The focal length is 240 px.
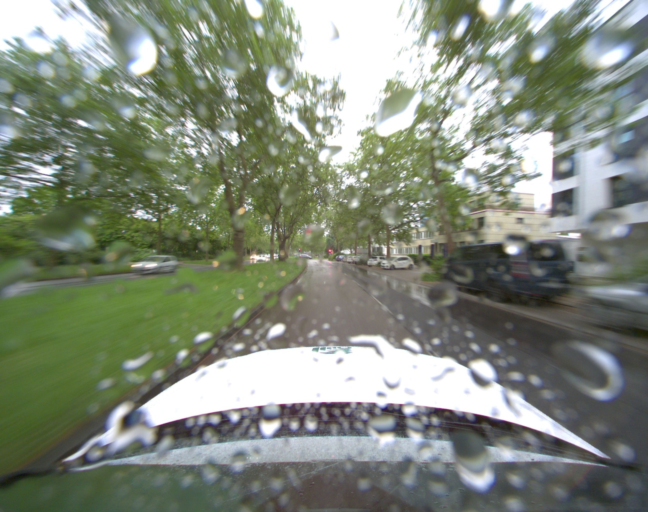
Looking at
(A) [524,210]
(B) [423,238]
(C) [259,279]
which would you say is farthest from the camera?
(B) [423,238]

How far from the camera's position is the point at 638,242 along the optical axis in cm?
1714

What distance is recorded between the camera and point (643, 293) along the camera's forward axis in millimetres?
4390

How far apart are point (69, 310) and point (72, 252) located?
27737 mm

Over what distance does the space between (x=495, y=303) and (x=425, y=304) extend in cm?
223

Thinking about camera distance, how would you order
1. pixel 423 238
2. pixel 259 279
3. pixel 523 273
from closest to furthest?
pixel 523 273, pixel 259 279, pixel 423 238

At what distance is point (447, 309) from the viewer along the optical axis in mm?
6979

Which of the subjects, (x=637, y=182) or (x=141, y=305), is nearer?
(x=141, y=305)

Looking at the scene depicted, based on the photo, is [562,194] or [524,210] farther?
[524,210]

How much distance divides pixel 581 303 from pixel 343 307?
5.50m

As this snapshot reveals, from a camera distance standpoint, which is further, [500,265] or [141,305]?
[500,265]

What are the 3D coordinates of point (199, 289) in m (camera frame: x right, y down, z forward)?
(-4.34, 1.15, 8.12)

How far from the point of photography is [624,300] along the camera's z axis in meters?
4.65

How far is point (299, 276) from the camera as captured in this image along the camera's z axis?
1688 centimetres

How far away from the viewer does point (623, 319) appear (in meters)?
4.73

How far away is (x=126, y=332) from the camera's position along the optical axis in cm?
378

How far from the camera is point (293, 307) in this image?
7262 mm

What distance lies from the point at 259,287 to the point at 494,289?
810 cm

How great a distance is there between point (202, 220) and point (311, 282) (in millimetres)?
30482

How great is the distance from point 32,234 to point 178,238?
1899 centimetres

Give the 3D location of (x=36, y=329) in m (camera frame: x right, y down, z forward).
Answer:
(-4.10, 1.04, 3.41)

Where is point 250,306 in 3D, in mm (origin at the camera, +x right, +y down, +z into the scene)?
(-2009, 1321, 6248)

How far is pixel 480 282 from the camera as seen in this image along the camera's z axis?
8862 millimetres
